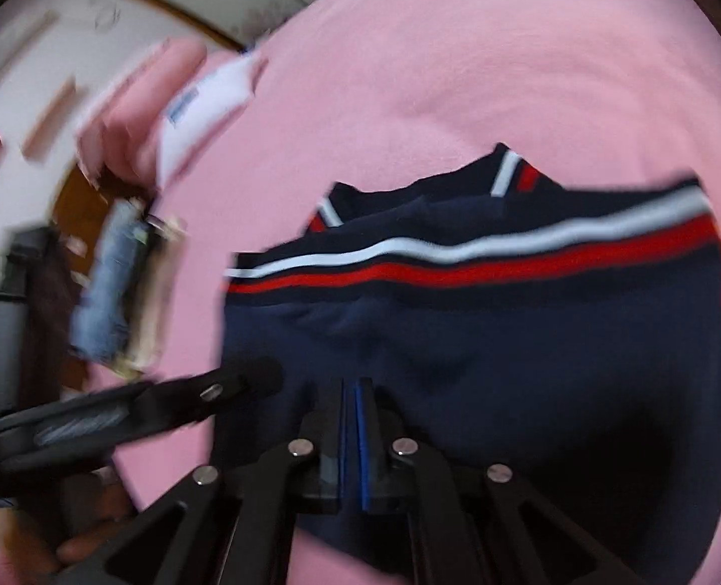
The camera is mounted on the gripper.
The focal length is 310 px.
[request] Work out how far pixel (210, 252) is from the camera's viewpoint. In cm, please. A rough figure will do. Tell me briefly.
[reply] The distance from the camera to pixel (210, 252) is 38 cm.
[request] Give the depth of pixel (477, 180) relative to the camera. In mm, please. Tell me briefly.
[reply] Looking through the camera, pixel (477, 180) is about 153 mm away.
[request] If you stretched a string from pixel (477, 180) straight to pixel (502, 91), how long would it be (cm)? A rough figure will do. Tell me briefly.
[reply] The direct distance between pixel (477, 180) and pixel (502, 91) works out to 8 cm.
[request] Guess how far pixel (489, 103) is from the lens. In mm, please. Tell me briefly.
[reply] The depth of pixel (489, 103) is 166 mm.
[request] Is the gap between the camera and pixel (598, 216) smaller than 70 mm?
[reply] No
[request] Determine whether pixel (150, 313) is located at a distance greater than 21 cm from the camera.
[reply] Yes
